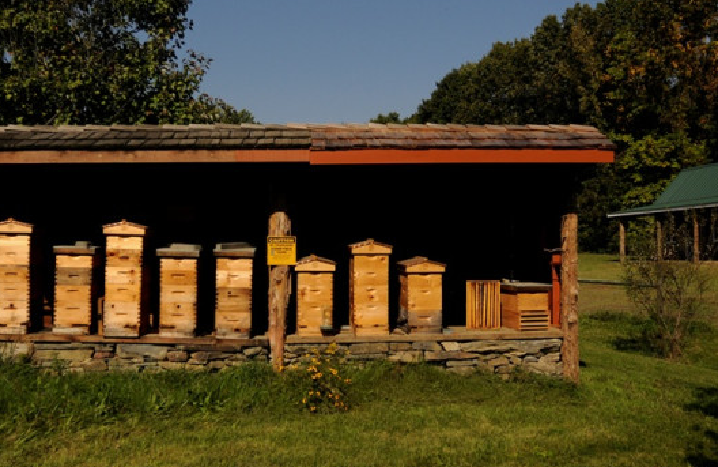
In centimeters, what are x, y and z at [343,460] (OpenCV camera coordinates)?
(-14, 217, 647)

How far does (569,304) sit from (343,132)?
3.99 m

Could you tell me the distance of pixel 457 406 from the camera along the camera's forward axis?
822cm

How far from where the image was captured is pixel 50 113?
19217mm

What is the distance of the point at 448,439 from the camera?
7157 mm

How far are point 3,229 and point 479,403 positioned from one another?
663 centimetres

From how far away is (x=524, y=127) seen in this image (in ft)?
31.9

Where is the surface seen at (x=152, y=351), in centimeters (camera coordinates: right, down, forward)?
(-276, 158, 912)

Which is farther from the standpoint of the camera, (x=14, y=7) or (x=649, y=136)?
(x=649, y=136)

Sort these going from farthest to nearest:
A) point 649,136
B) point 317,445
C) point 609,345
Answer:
1. point 649,136
2. point 609,345
3. point 317,445

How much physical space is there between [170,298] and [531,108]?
5482 centimetres

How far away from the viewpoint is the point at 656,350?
1423cm

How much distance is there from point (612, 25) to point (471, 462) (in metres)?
53.7

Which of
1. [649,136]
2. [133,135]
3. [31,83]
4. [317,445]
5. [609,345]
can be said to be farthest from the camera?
[649,136]

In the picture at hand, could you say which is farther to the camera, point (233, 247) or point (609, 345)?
point (609, 345)

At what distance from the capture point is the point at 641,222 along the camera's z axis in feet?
131

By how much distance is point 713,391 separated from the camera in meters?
10.1

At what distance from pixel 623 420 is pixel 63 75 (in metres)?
17.0

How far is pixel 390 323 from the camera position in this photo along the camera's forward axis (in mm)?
11503

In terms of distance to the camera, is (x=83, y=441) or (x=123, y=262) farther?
(x=123, y=262)

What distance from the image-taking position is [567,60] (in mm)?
53822

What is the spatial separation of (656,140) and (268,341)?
42507 millimetres

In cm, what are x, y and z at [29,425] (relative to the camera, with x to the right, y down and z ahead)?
(-345, 200, 719)
